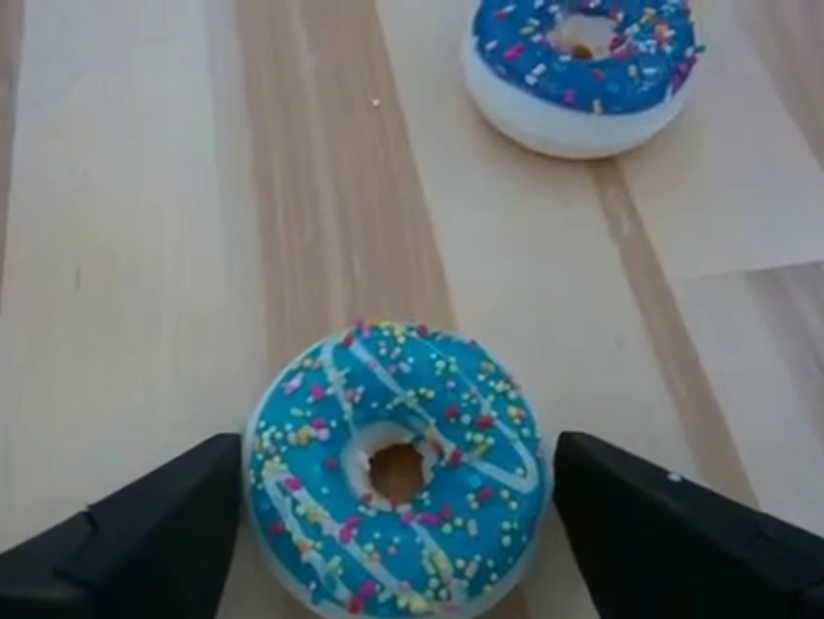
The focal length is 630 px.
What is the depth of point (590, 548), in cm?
9.2
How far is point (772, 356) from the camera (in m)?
0.10
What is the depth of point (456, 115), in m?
0.12
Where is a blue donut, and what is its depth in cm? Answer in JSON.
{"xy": [621, 84], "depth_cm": 11.0}
